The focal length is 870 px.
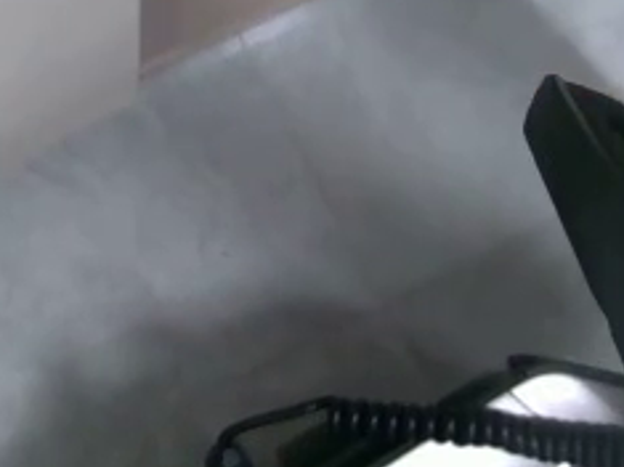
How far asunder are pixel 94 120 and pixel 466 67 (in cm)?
34.7

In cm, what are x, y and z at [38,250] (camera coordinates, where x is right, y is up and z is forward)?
(-22.4, -1.5, 69.3)

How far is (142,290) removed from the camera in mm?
711

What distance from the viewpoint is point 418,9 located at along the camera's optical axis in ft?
2.655

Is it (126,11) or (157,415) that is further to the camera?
(157,415)

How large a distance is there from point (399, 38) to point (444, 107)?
74mm

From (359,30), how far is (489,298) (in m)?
0.259

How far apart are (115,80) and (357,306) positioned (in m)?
0.284

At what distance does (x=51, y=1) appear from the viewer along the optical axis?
459 millimetres

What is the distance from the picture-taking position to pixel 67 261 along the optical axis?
2.290ft

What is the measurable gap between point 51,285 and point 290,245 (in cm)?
20.3

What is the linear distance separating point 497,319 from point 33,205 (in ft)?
1.327

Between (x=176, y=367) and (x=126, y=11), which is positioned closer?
(x=126, y=11)

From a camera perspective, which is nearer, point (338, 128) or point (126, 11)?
point (126, 11)

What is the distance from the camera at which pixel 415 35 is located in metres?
0.805

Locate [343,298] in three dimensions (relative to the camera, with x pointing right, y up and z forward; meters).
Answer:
(0.023, -0.053, 0.754)

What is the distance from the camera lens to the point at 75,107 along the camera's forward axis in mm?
619

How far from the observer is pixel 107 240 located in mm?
709

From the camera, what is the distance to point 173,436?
2.303 ft

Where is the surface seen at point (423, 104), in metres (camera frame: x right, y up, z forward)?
(0.096, 0.116, 0.798)

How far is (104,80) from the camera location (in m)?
0.605
